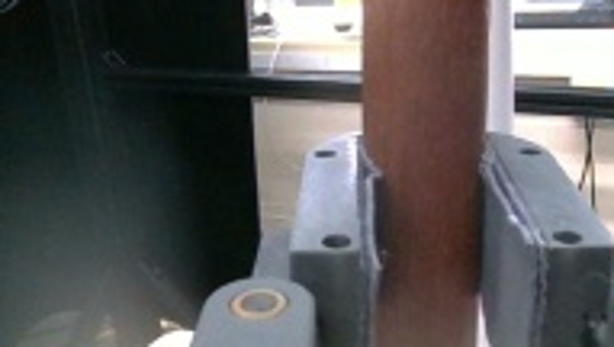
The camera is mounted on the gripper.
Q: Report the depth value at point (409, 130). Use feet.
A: Roughly 0.3 ft
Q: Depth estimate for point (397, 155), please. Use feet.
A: Roughly 0.3 ft
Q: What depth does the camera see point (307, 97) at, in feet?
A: Roughly 4.1 ft
